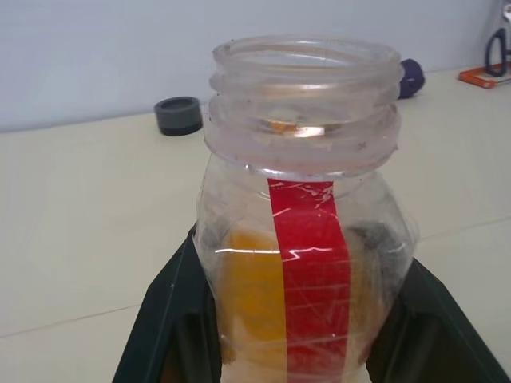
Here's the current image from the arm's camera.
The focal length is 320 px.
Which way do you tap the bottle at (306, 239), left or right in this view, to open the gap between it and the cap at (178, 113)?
right
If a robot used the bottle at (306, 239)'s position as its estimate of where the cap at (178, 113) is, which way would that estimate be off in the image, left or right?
right
